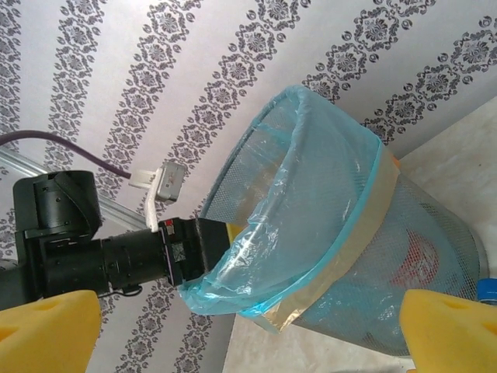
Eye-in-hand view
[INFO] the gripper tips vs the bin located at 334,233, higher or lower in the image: lower
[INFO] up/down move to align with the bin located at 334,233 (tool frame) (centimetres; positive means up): -6
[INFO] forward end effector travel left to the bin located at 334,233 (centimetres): 13
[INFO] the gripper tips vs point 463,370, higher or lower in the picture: higher
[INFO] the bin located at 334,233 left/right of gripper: right
